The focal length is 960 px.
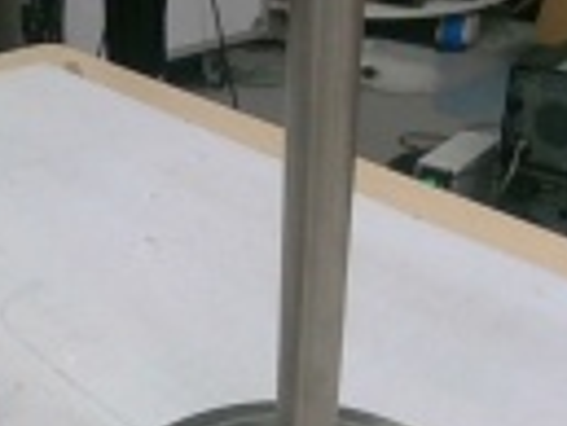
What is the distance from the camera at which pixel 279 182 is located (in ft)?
1.88

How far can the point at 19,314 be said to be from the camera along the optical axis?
0.43m

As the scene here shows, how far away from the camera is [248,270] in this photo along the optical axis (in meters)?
0.48

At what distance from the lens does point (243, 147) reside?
0.63 m

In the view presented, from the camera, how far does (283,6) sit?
3023mm

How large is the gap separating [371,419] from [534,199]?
155.4cm

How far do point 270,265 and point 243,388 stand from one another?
0.336 feet

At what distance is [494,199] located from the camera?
1906mm

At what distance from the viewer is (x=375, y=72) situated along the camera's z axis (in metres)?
2.91

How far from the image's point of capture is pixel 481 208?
21.70 inches

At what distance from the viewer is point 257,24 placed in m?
2.81

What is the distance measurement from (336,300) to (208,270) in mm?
214

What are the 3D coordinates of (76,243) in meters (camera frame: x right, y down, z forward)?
(-0.111, 0.016, 0.499)

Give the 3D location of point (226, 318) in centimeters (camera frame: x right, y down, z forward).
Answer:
(-2.7, 4.8, 43.7)

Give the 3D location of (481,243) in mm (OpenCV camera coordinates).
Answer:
(98, 16, 511)

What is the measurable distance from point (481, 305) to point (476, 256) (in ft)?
0.16
